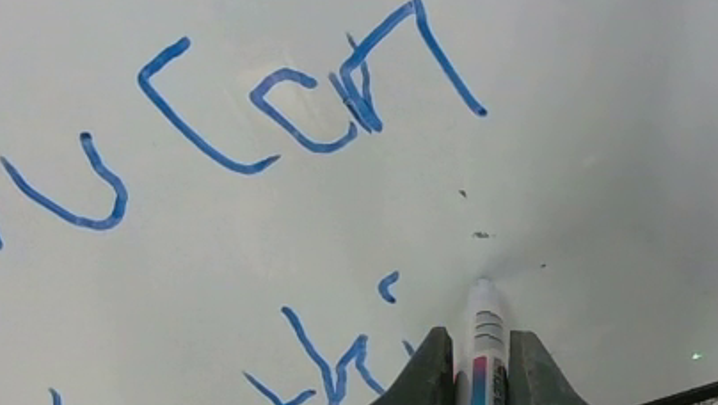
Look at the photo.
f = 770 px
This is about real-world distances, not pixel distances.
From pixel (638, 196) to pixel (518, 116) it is 4.0 centimeters.
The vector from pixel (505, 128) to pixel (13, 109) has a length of 12.0 centimeters.
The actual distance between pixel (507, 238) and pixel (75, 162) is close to 11.2 centimeters.
